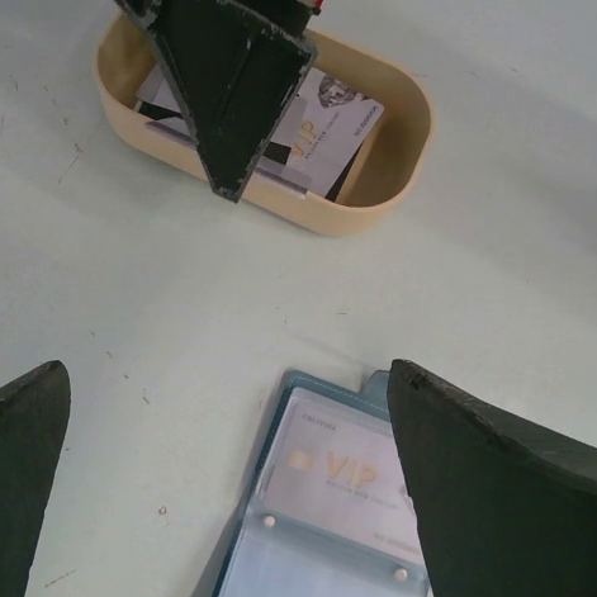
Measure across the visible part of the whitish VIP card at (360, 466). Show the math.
Physical size ~ 6.1 cm
Edge pixels: (336, 534), (378, 420)
Apparent size = sqrt((378 - 336)**2 + (534 - 420)**2) = 121 px
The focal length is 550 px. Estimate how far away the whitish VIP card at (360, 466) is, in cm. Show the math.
Depth = focal length * physical size / apparent size = 550 * 6.1 / 121 = 27.7 cm
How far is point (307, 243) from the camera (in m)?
0.323
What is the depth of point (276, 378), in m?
0.299
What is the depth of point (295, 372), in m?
0.300
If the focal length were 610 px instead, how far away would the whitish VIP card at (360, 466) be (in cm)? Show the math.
Depth = focal length * physical size / apparent size = 610 * 6.1 / 121 = 30.8 cm
